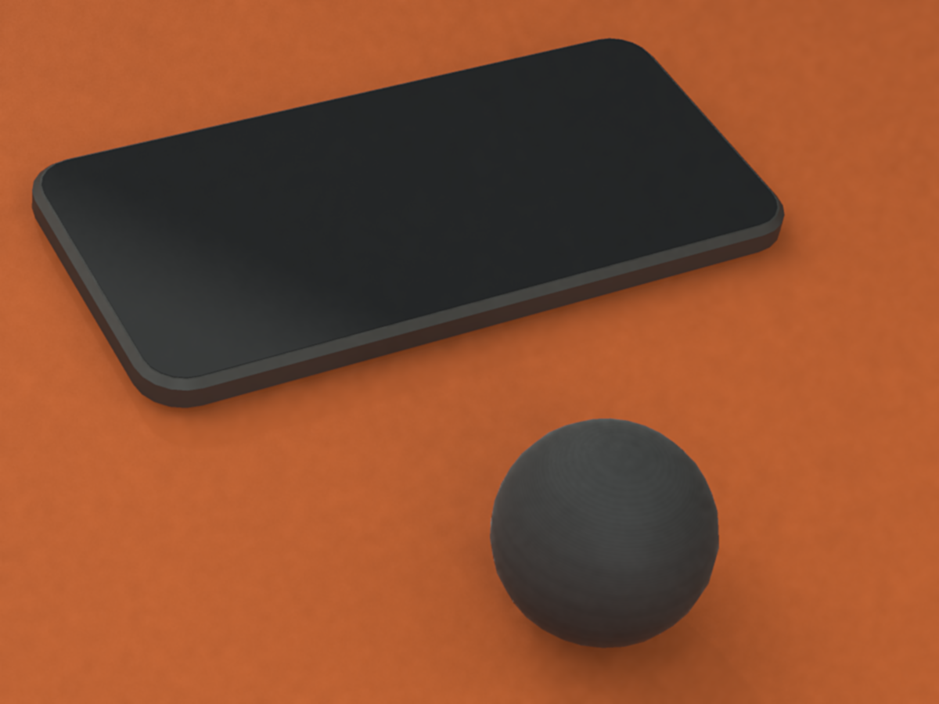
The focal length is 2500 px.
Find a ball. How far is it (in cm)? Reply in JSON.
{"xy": [604, 533], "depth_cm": 44.7}
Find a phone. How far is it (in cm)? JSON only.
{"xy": [396, 217], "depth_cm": 54.7}
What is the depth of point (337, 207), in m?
0.547
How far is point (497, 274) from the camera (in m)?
0.537
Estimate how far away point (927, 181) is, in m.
0.593
